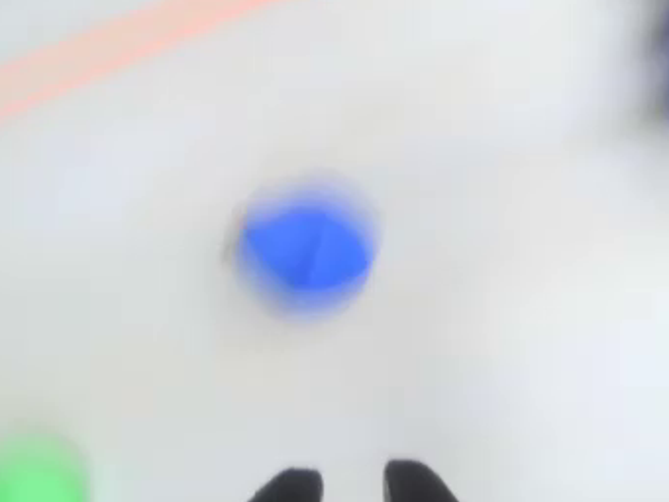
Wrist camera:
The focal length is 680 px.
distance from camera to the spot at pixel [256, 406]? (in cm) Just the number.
28.3

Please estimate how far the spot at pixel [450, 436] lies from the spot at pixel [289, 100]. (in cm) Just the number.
18.1

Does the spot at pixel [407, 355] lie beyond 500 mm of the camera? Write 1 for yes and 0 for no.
0

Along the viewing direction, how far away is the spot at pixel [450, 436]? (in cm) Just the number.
26.8

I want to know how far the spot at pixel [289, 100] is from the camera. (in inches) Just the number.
13.6

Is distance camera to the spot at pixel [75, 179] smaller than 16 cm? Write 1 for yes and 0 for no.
0

